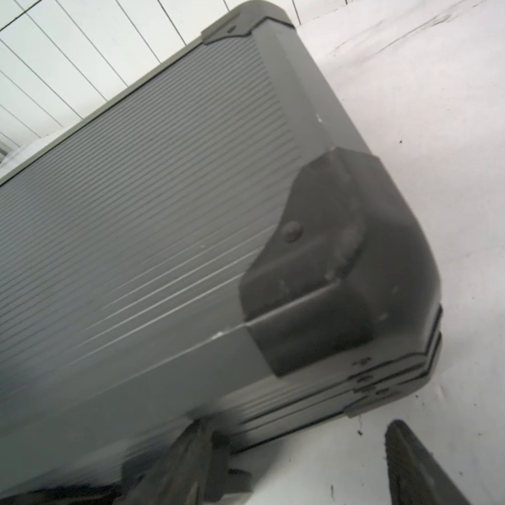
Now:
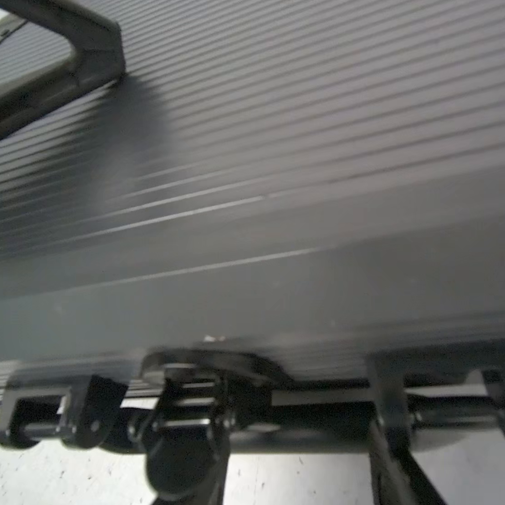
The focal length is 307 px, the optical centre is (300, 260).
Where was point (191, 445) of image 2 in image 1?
moved
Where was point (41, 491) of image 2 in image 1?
out of view
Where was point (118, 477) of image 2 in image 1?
out of view
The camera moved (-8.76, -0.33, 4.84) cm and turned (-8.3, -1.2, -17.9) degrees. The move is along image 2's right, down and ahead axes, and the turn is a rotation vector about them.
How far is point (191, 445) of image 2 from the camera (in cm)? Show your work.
In image 1: it moved, so can't triangulate
Depth by eye ≈ 7.2 cm
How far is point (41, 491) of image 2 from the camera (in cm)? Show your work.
In image 1: out of view, so can't triangulate
Depth by eye ≈ 15.5 cm
